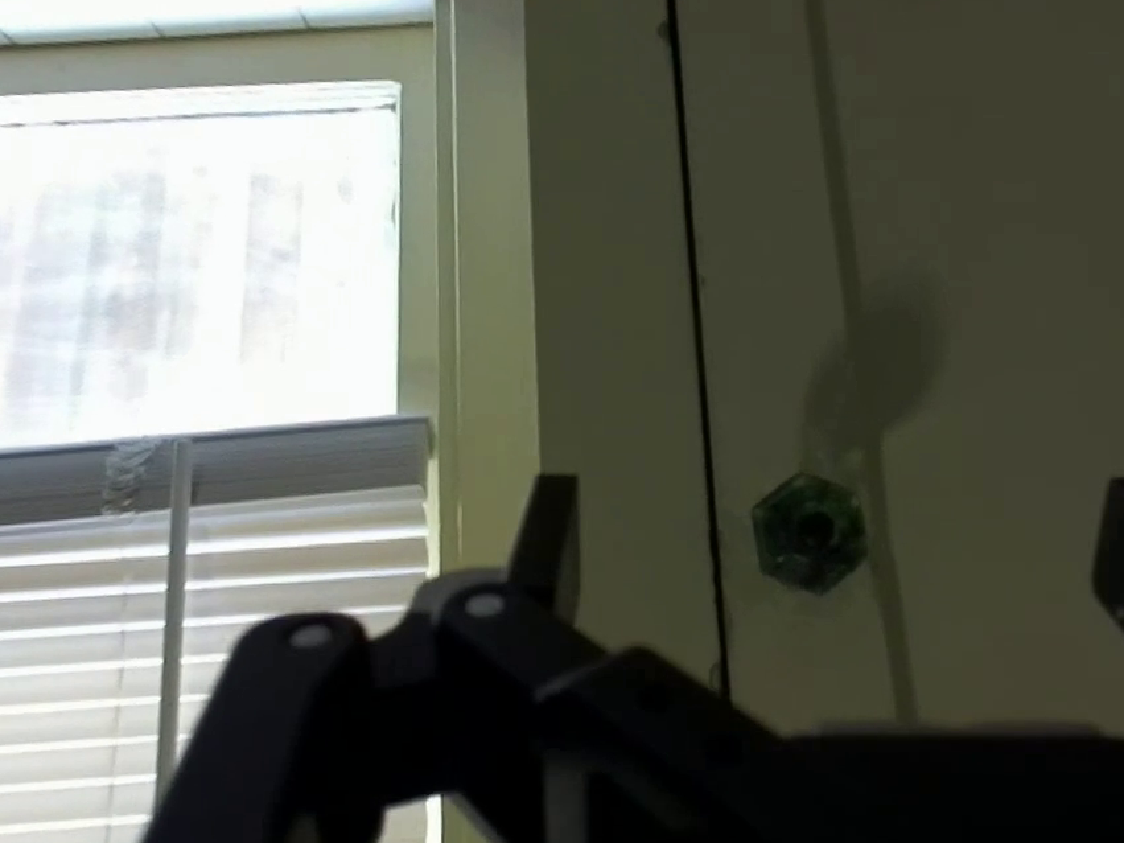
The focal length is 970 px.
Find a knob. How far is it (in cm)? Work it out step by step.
Pixel: (810, 533)
Endpoints: (806, 473), (813, 592)
Apparent size = √((813 - 806)² + (592 - 473)²) = 119 px
True size ≈ 2.9 cm
Distance = focal length · true size / apparent size = 970 · 2.9 / 119 = 23.6 cm
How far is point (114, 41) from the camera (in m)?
0.714
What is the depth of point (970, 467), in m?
0.271
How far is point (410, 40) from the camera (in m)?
0.721
